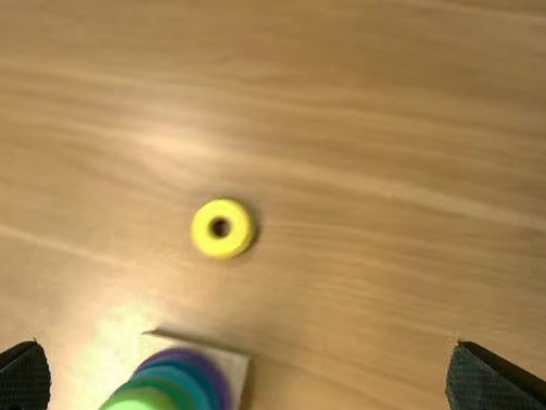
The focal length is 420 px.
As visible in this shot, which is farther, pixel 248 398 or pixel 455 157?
pixel 455 157

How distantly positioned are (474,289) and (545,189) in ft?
0.32

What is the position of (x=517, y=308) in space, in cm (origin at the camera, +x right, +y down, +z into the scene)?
(18.2, 7.7, 32.3)

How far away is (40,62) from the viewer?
0.39 m

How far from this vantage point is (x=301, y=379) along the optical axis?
1.052 ft

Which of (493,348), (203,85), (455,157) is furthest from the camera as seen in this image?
(203,85)

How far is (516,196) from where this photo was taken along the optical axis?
0.34 m

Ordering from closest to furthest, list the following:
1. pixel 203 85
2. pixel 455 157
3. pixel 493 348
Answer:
pixel 493 348, pixel 455 157, pixel 203 85

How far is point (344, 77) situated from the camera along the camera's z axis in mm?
366

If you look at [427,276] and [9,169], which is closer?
[427,276]

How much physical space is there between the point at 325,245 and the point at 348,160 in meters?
0.07

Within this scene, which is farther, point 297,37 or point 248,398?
point 297,37

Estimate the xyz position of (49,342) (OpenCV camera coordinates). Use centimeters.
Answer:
(-18.6, 11.4, 33.6)

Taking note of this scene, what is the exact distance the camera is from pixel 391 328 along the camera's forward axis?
0.32 meters

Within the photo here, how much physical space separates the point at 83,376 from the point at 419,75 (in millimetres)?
373

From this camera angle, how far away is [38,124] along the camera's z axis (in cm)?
37.5

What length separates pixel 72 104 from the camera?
1.238 feet

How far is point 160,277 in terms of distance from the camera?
342mm

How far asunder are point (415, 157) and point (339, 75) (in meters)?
0.09

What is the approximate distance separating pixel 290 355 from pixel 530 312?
0.18 m

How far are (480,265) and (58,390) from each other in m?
0.35

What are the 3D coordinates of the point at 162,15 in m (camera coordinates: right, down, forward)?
(-0.104, -0.177, 0.389)

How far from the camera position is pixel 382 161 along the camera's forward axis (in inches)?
13.79
